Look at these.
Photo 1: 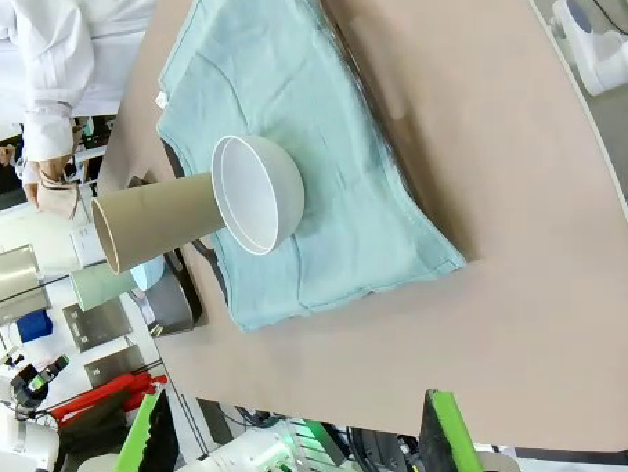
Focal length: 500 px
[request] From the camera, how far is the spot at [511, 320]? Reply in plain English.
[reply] Close to 0.328 m.
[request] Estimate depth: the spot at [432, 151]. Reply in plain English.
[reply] Maybe 0.343 m.
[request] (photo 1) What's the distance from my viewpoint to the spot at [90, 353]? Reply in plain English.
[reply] Roughly 3.971 m from the viewpoint.
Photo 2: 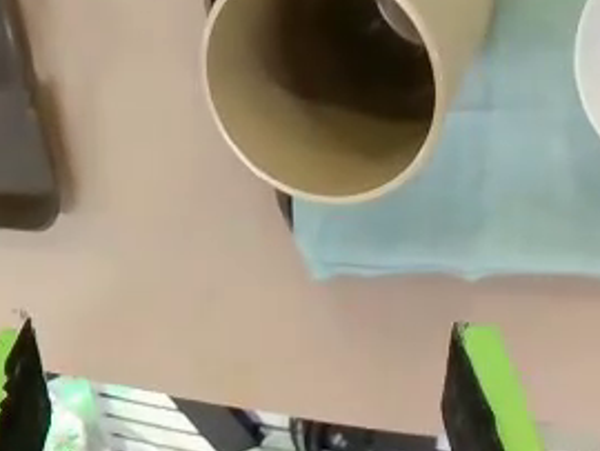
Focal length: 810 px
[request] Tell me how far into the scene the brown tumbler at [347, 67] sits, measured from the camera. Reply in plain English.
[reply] The camera is 0.358 m from the brown tumbler at [347, 67].
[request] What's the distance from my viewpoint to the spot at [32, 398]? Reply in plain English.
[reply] It's about 0.132 m away.
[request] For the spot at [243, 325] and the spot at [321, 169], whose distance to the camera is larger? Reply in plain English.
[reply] Looks like the spot at [243, 325].
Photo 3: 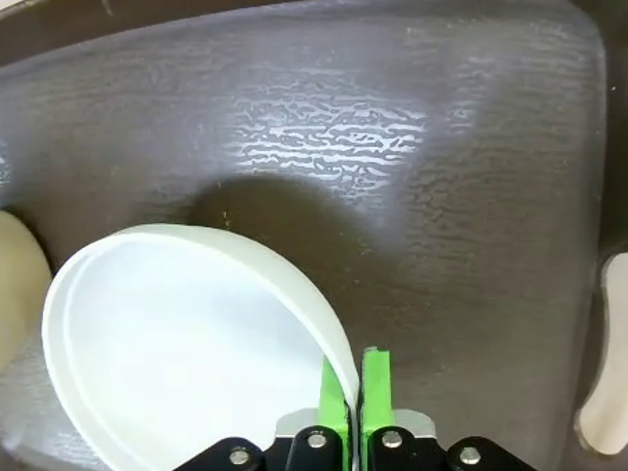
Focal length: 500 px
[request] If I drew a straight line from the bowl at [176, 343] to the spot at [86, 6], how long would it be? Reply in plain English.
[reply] Estimated: 0.122 m.
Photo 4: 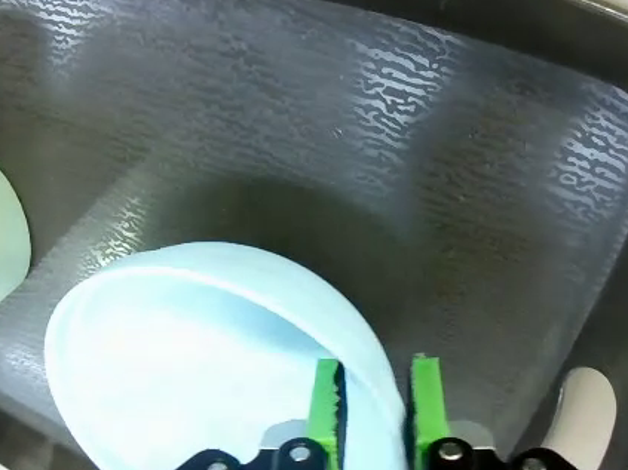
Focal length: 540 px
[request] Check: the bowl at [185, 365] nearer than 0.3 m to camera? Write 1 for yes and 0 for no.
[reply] 1
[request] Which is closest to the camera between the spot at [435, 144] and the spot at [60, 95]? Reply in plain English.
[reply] It's the spot at [435, 144].
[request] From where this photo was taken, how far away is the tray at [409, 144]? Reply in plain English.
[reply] Somewhere near 0.148 m.
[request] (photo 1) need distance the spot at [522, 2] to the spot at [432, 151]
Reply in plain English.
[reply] Roughly 0.125 m.
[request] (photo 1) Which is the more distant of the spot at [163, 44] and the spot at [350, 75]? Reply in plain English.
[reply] The spot at [163, 44] is further.
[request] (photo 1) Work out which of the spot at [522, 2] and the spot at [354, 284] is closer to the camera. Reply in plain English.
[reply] It's the spot at [522, 2].
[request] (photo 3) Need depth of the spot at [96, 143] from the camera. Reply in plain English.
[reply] Approximately 0.185 m.
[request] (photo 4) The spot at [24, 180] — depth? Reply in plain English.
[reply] About 0.195 m from the camera.
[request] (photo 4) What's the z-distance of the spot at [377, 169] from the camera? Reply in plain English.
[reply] The spot at [377, 169] sits about 0.153 m away.
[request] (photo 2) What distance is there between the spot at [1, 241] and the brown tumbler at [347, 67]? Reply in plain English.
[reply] approx 0.382 m
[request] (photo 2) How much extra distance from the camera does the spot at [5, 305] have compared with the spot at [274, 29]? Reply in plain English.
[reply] About 0.357 m.
